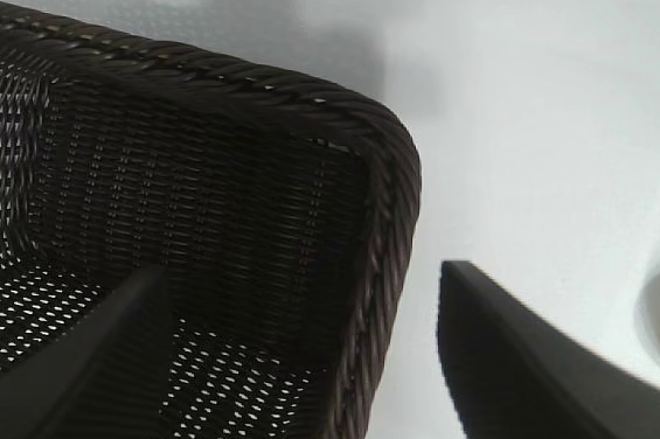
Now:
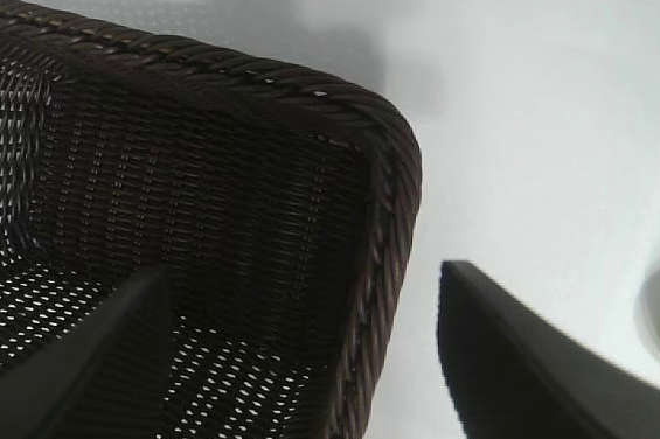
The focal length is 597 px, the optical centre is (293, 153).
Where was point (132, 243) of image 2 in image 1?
[131, 246]
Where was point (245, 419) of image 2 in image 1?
[245, 424]
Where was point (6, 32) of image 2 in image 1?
[3, 36]
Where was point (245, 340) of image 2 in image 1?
[245, 343]
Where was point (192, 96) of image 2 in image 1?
[190, 100]
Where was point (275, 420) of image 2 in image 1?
[274, 425]
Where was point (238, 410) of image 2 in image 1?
[238, 414]
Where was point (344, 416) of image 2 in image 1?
[342, 423]
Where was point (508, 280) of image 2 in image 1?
[508, 285]
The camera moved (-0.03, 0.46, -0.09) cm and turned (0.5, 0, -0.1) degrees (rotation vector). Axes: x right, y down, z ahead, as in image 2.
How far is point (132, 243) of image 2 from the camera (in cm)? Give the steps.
Match in image 1: (131, 246)
Lens distortion: small
Without the rotation = (131, 246) rotated by (-0.5, 0, 0.1) degrees = (131, 251)
Shift in y = 251 - 243 = 8 px, too small to triangulate
Depth ≈ 35.5 cm
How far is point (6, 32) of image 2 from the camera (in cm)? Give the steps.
Match in image 1: (3, 36)
Lens distortion: small
Without the rotation = (3, 36) rotated by (-0.5, 0, 0.1) degrees = (4, 41)
Shift in y = 41 - 32 = 9 px, too small to triangulate
Depth ≈ 28.1 cm
